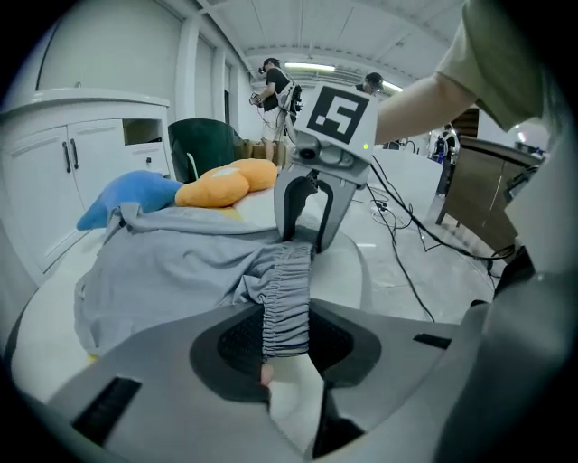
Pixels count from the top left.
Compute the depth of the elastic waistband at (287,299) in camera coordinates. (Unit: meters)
About 0.096 meters
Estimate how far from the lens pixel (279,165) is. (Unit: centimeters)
About 201.2 centimeters
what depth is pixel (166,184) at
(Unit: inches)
About 12.8 inches
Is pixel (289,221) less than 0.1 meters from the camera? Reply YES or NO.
NO
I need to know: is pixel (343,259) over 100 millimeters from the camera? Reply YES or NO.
YES
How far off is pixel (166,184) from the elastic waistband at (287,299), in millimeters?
About 474 millimeters
